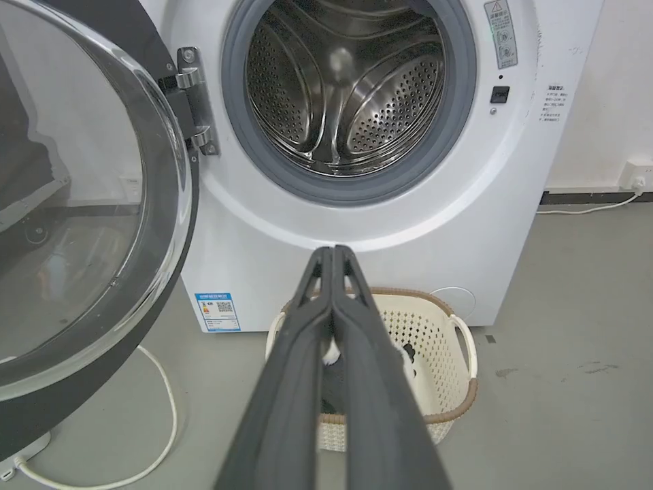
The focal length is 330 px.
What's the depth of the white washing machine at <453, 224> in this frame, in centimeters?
52.2 cm
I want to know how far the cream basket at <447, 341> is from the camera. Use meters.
0.548 m
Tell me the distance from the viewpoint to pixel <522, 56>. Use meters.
0.394 m
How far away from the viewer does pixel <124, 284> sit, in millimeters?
342 mm
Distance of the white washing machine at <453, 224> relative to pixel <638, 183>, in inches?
36.9 in
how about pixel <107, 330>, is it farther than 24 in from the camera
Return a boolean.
False
